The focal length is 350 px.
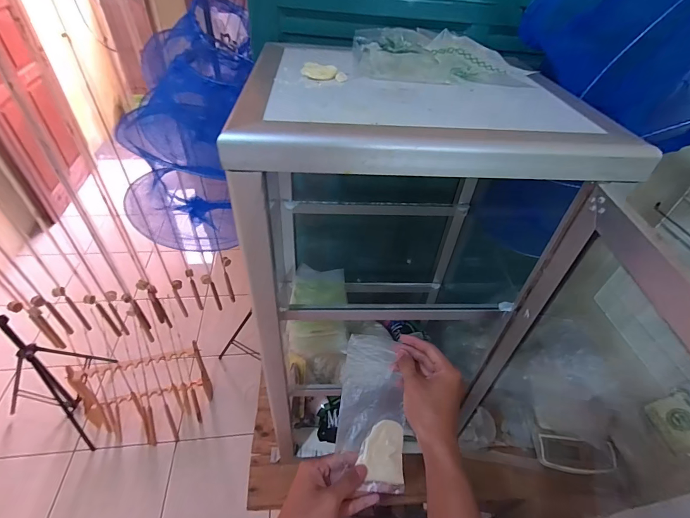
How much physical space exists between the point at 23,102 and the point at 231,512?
137.1 centimetres

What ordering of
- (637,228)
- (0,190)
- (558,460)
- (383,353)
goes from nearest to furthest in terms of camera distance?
(637,228)
(383,353)
(558,460)
(0,190)

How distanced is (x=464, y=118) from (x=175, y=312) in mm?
1314

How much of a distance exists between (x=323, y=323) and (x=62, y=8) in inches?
31.23

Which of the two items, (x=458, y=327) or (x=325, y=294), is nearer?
(x=325, y=294)

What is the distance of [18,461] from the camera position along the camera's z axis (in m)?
1.359

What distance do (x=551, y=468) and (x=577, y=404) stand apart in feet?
0.510

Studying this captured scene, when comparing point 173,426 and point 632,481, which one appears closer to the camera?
point 632,481

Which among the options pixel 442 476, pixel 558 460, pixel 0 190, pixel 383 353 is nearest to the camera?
pixel 442 476

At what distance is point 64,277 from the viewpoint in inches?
42.39

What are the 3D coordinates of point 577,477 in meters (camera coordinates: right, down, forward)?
(0.474, 0.446, 0.720)

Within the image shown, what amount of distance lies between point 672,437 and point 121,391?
167.7 centimetres

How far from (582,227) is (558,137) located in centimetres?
8.4

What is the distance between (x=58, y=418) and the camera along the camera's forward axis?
4.771 feet

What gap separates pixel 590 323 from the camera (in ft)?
2.581

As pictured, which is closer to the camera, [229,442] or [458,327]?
[458,327]

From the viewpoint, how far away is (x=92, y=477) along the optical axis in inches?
53.02

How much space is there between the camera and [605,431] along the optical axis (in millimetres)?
738

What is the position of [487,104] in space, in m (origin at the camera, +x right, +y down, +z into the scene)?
(0.142, -0.154, 0.351)

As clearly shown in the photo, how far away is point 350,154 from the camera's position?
279 millimetres

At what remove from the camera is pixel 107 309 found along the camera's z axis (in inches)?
47.44

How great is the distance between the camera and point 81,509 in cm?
127.5

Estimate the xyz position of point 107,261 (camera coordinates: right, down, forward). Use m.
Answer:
(-0.742, 0.007, 1.105)
